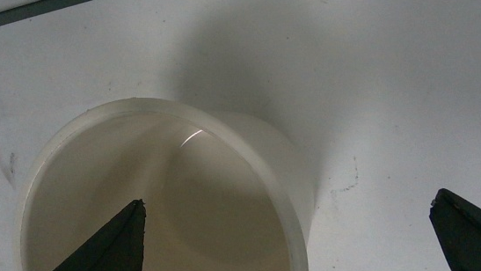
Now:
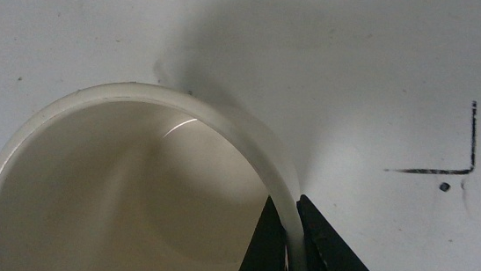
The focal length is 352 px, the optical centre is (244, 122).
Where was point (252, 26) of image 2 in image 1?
[49, 89]
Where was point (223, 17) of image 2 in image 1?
[27, 84]
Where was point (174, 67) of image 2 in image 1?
out of view
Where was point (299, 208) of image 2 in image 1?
on the gripper
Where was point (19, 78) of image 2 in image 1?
out of view
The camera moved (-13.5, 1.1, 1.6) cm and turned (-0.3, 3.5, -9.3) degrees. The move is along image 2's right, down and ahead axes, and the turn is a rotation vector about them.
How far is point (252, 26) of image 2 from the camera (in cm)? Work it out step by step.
Same point in image 1: (49, 89)
Lens distortion: small
Corrected for the turn = (49, 89) rotated by (0.3, -3.5, 9.3) degrees = (28, 52)
Shift in x = 28 - 252 = -224 px
Pixels from centre = 28 - 244 = -216 px
Depth = (focal length × move right - pixels from centre × move ahead) / shift = (352 × (-13.5) - (-216) × 1.6) / (-224) = (-4752 - (-345.6)) / (-224) = -4406.4 / (-224) = 19.7 cm
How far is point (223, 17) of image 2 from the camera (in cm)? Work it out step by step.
Same point in image 1: (27, 84)
Lens distortion: small
Corrected for the turn = (27, 84) rotated by (0.3, -3.5, 9.3) degrees = (6, 43)
Shift in x = 6 - 223 = -217 px
Pixels from centre = 6 - 244 = -238 px
Depth = (focal length × move right - pixels from centre × move ahead) / shift = (352 × (-13.5) - (-238) × 1.6) / (-217) = (-4752 - (-380.8)) / (-217) = -4371.2 / (-217) = 20.1 cm
